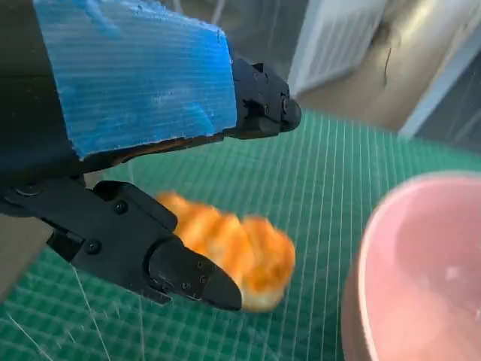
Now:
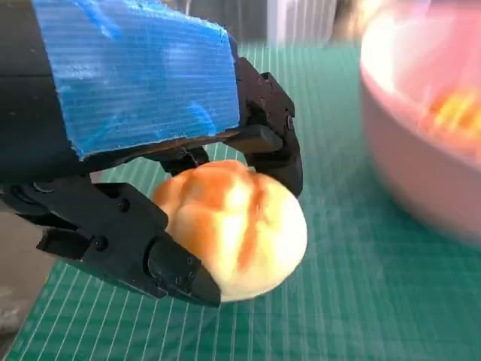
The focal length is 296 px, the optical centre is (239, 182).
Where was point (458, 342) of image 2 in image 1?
out of view
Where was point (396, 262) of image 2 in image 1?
out of view
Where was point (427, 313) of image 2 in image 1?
out of view
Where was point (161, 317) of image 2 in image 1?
out of view
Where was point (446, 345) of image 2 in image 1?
out of view
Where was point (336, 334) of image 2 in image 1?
out of view
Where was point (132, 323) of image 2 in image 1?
out of view
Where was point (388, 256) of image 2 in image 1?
out of view
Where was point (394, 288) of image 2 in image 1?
out of view
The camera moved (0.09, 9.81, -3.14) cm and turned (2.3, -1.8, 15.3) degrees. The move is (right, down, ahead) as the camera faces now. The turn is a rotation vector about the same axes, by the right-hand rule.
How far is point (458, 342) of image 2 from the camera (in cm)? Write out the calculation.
In image 1: out of view, so can't triangulate
Depth by eye: about 14.4 cm
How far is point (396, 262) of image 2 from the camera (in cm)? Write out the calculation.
In image 1: out of view, so can't triangulate
Depth by eye: about 17.3 cm
